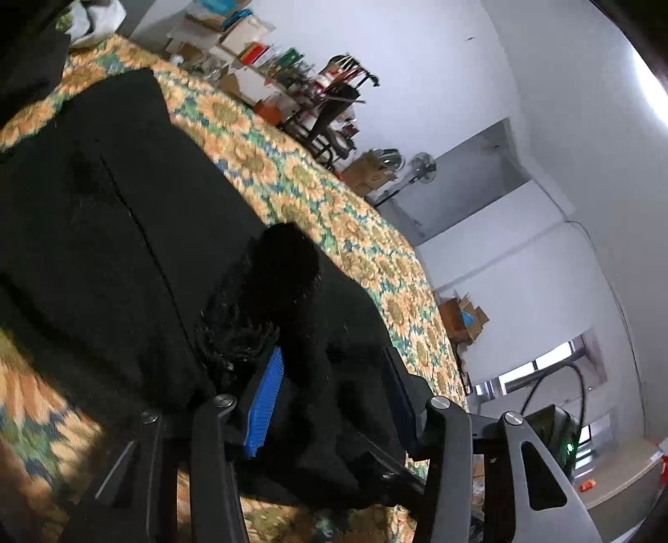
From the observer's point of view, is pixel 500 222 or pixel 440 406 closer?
pixel 440 406

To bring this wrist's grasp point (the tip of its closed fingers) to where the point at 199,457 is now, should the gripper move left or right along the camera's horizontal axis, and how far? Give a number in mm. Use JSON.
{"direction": "left", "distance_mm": 32}

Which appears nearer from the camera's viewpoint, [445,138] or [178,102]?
[178,102]

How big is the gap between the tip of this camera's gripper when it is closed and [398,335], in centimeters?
22.6

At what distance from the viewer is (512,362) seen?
8.192 feet

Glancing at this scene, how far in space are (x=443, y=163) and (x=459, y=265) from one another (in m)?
1.370

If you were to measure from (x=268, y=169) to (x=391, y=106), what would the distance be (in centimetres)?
247.0

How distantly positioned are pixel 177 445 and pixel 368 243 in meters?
0.386

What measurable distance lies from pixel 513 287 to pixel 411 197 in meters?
1.792

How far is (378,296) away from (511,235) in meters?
3.424

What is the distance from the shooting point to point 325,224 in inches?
11.79

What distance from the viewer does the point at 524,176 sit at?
274.5 cm

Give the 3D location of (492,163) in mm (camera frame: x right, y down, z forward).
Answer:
(2213, -1699, 2715)

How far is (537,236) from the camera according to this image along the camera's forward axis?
2.500m

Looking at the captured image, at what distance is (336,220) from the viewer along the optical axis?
379 millimetres

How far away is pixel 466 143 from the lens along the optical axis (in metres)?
2.504

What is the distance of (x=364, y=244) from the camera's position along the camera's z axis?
0.394 metres

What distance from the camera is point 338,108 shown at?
1.430 meters

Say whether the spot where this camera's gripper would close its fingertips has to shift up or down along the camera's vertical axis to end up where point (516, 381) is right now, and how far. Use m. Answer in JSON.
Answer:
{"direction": "down", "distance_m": 1.317}

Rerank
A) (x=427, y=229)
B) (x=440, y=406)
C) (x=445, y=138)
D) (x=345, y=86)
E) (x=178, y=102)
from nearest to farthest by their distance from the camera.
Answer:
(x=440, y=406) < (x=178, y=102) < (x=345, y=86) < (x=445, y=138) < (x=427, y=229)

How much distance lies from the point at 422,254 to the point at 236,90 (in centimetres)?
314.3

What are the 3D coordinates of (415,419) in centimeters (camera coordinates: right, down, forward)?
(2.6, 4.0, 6.8)

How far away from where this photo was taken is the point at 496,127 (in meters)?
2.249

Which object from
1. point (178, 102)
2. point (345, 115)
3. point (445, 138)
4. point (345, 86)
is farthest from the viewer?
point (445, 138)

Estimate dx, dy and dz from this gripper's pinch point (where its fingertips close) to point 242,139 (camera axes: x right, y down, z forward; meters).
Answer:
(-0.096, -0.195, 0.103)

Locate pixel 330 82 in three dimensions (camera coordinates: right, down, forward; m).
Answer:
(-0.003, -1.367, 1.325)

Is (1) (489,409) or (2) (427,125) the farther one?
(1) (489,409)
